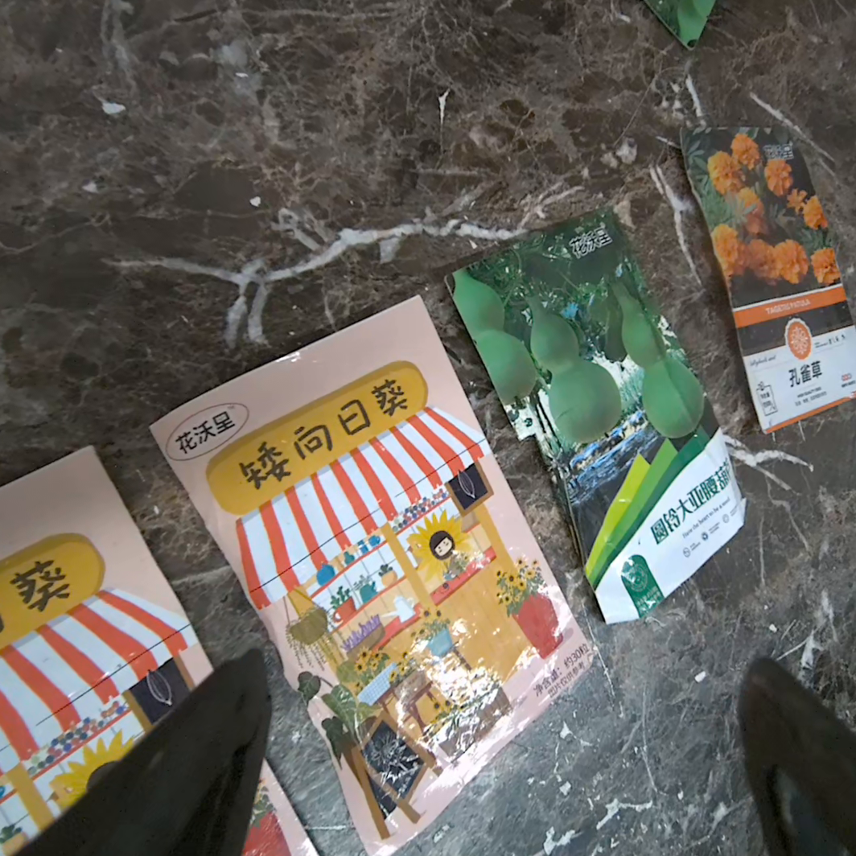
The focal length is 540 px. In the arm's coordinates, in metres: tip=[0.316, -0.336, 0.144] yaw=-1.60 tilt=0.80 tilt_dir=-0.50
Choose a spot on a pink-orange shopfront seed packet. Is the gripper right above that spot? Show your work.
Pink-orange shopfront seed packet: pixel (335, 467)
Going straight down, the gripper lands at: (357, 598)
Offset right in the picture ≈ -0.012 m
Offset up in the picture ≈ 0.046 m
Picture right, in the arm's axes = (cos(yaw), sin(yaw)) = (cos(-1.60), sin(-1.60)) = (-0.029, -1.000)
Picture up, in the arm's axes = (-sin(yaw), cos(yaw)) = (1.000, -0.029)
Move = offset right × picture right + offset up × picture up = -0.012 × (-0.029, -1.000) + 0.046 × (1.000, -0.029) = (0.046, 0.011) m
Goal = tip + move = (0.316, -0.336) + (0.046, 0.011) = (0.362, -0.325) m
Length of the move = √(0.046² + 0.011²) = 0.047 m
Lined up (within 0.02 m)? 0.047 ≥ 0.02, so no
